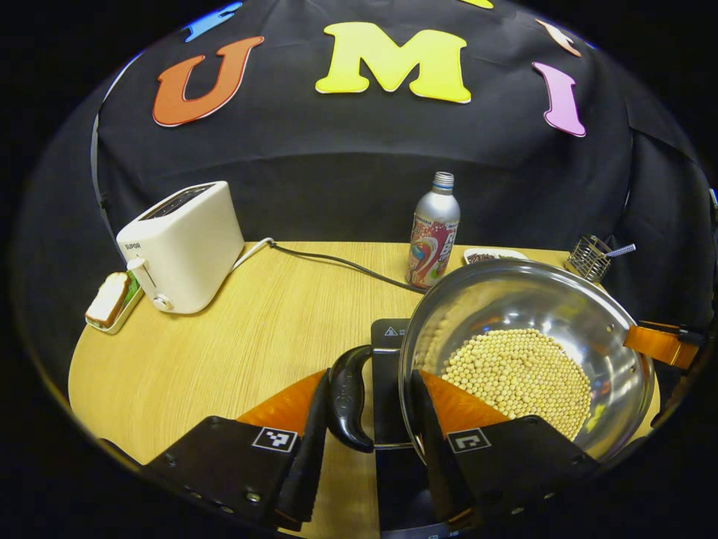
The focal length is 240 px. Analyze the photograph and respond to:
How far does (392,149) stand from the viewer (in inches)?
17.33

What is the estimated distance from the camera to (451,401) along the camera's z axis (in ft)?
0.31

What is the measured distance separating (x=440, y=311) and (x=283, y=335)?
190 mm

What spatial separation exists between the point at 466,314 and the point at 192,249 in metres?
0.35

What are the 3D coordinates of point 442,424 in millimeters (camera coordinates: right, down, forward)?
(34, 75, 77)

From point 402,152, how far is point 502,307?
401 millimetres

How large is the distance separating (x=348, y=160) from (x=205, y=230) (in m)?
0.32

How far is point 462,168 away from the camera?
1.468ft

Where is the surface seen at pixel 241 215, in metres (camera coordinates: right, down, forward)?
(-0.282, -0.146, 0.511)

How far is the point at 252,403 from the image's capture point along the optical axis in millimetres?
194

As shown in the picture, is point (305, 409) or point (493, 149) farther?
point (493, 149)

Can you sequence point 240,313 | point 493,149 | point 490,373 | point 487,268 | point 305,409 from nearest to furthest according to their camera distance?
1. point 305,409
2. point 490,373
3. point 487,268
4. point 240,313
5. point 493,149

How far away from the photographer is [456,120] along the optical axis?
394mm

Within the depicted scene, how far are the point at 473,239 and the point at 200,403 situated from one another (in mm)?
625

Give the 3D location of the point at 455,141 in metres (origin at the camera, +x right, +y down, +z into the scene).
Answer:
(0.201, -0.318, 0.420)

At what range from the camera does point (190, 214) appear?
0.855 feet

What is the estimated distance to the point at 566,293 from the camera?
0.19 m

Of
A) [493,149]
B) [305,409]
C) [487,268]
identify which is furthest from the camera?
[493,149]

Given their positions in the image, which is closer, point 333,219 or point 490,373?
point 490,373

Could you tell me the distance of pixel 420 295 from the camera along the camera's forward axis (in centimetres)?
33.6

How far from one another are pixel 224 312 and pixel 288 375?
0.15m

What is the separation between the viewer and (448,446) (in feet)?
0.19

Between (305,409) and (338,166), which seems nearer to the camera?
(305,409)
